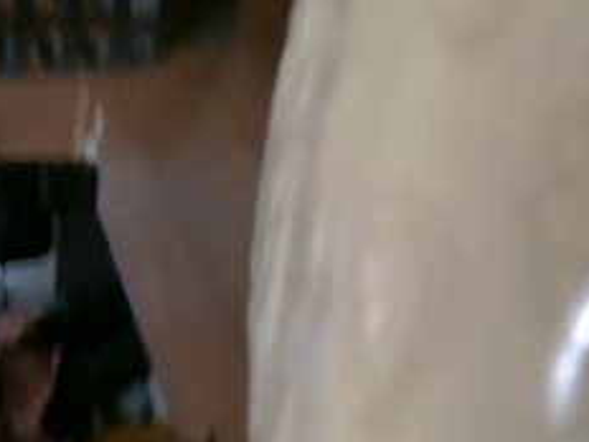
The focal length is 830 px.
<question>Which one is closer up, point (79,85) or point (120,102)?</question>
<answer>point (120,102)</answer>
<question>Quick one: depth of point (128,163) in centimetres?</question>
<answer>69.2</answer>
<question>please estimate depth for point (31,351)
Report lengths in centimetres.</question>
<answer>189.3</answer>
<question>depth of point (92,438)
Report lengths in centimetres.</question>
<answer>196.9</answer>
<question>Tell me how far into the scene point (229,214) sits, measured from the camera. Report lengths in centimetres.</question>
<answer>46.8</answer>
